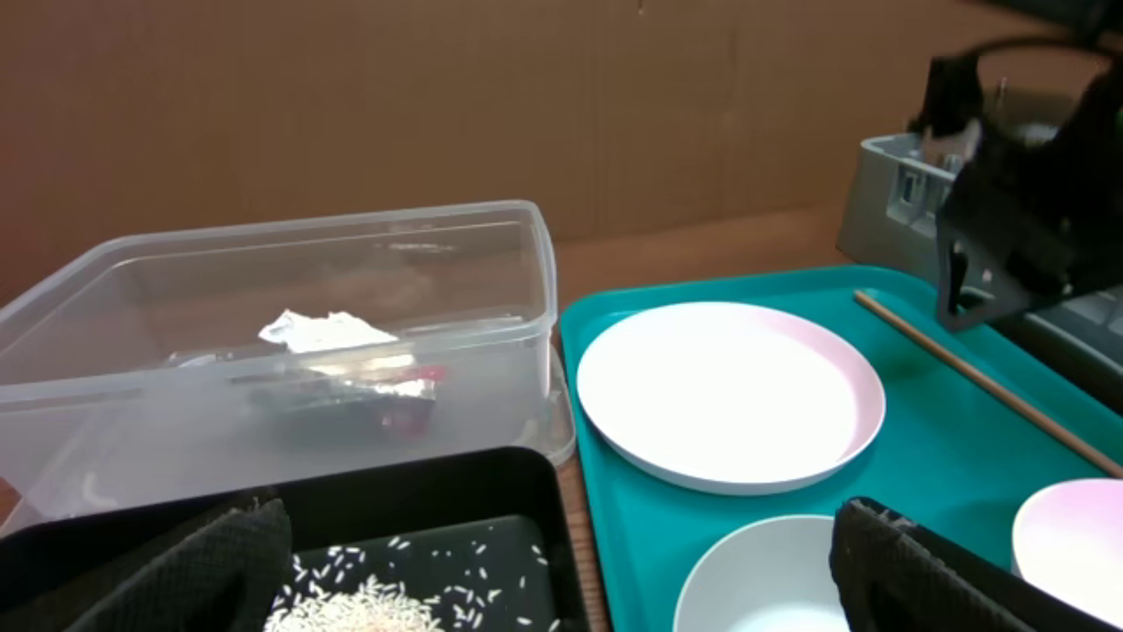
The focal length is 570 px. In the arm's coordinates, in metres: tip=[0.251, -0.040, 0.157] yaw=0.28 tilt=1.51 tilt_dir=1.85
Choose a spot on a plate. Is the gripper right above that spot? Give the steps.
Plate: pixel (730, 395)
Spot straight below the gripper: below the picture
Offset right in the picture ≈ 0.100 m
Offset up in the picture ≈ 0.232 m
Picture right, in the arm's axes = (cos(yaw), sin(yaw)) = (cos(0.28), sin(0.28)) = (0.961, 0.276)
Picture up, in the arm's axes = (-sin(yaw), cos(yaw)) = (-0.276, 0.961)
Move = offset right × picture right + offset up × picture up = 0.100 × (0.961, 0.276) + 0.232 × (-0.276, 0.961) = (0.032, 0.251) m
New position = tip + move = (0.251, -0.040) + (0.032, 0.251) = (0.283, 0.211) m
Distance to move = √(0.032² + 0.251²) = 0.253 m
Lined up (within 0.02 m)? 0.253 ≥ 0.02, so no
